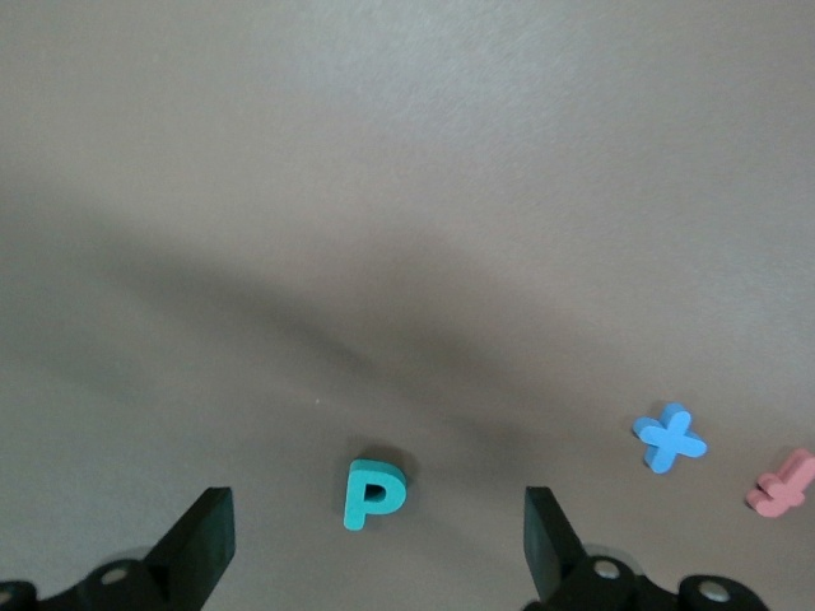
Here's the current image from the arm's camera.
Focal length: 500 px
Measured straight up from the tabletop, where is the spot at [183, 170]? Approx. 0.0 inches.
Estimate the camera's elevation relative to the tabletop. Approx. 7.3 inches.
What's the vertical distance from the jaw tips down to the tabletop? Approx. 1.8 inches.
